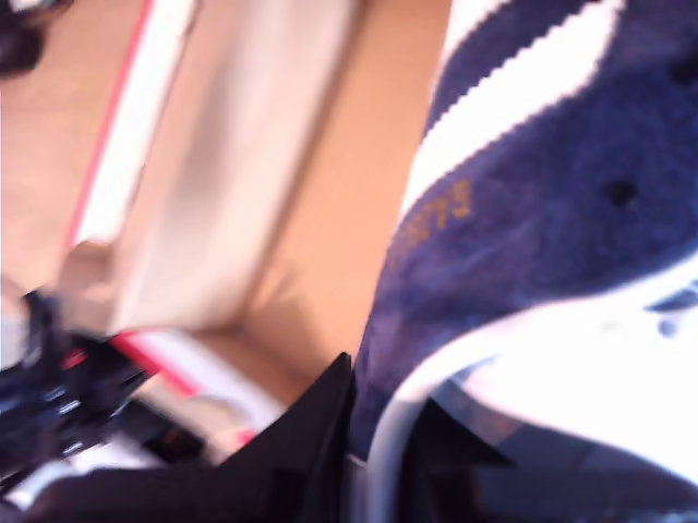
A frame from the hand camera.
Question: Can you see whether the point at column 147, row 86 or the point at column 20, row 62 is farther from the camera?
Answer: The point at column 20, row 62.

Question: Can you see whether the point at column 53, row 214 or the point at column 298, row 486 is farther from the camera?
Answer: The point at column 53, row 214.

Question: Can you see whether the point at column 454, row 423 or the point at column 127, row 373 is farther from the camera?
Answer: The point at column 127, row 373.

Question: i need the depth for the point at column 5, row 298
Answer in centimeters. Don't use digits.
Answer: Fifty-eight centimetres.

